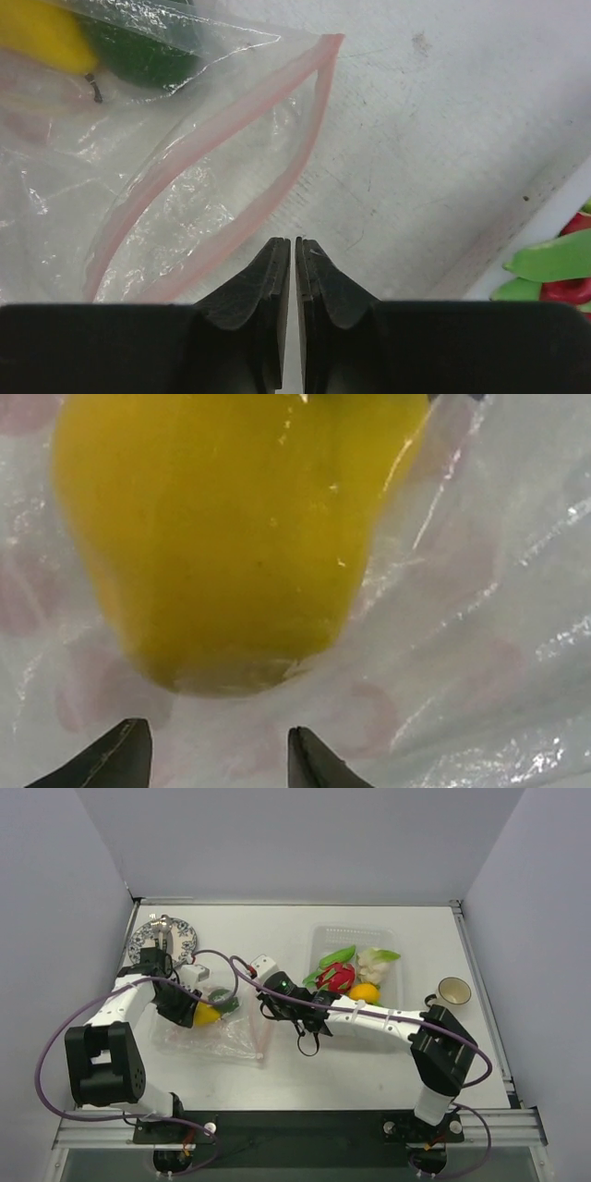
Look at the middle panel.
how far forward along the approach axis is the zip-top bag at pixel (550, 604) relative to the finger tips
6.0 centimetres forward.

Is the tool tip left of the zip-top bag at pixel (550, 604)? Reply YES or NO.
YES.

